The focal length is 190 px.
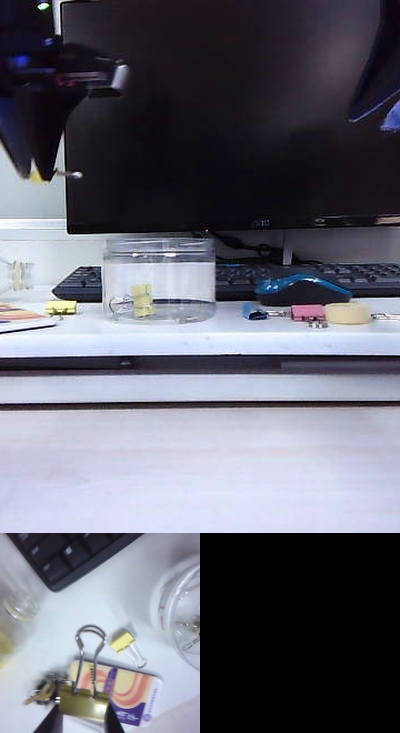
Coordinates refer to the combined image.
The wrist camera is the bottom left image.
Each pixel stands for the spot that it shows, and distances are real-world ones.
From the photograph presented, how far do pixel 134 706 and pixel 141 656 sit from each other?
0.205ft

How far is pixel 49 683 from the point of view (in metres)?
0.229

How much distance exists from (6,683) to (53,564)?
0.165m

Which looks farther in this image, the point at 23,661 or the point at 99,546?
the point at 23,661

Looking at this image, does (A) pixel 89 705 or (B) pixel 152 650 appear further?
(B) pixel 152 650

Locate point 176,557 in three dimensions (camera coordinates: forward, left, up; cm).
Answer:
(19.4, -7.8, 7.7)

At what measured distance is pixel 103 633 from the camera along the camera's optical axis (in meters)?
0.219

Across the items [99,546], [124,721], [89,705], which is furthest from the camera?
[124,721]

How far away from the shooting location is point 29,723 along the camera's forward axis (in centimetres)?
25.9

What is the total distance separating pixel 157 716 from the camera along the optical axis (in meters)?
0.235

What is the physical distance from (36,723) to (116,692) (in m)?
0.122

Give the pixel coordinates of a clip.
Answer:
[83,700]

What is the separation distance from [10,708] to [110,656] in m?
0.156

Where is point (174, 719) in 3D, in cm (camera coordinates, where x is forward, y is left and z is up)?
(23.3, -9.2, -10.6)

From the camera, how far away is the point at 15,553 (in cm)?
21.7

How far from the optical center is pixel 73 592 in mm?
216

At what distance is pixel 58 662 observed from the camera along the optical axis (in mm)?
235

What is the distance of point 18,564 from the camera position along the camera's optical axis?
218mm
